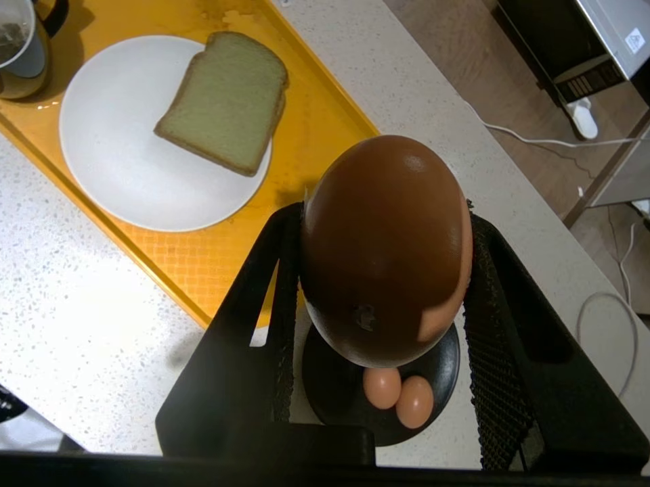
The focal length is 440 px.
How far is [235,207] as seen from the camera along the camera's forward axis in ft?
1.527

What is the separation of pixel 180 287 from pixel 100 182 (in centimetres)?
12.8

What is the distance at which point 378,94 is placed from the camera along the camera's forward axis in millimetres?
509

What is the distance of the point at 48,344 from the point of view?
421 mm

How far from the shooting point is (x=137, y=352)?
0.439 meters

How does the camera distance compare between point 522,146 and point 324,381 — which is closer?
point 324,381

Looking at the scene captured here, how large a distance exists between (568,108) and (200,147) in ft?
4.702

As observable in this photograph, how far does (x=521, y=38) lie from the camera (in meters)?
1.415

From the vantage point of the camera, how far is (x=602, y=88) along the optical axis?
51.94 inches

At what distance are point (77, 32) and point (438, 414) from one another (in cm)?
53.8

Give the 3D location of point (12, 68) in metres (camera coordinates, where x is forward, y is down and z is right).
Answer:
(0.360, -0.141, -0.252)

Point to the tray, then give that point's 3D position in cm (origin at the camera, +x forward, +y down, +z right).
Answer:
(202, 260), at (46.0, 1.7, -12.7)

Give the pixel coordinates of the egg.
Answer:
(385, 247)

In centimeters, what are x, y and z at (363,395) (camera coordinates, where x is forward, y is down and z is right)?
(45.7, 15.8, 4.1)

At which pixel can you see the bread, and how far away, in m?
(226,101), 0.439 m

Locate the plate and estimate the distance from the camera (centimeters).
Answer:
(120,156), 44.2 centimeters

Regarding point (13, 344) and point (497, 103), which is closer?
point (13, 344)

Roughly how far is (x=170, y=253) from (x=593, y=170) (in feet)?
5.027

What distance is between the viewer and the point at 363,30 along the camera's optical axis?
50.7 cm

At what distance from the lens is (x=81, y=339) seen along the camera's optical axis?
1.404 ft

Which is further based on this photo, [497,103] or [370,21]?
[497,103]
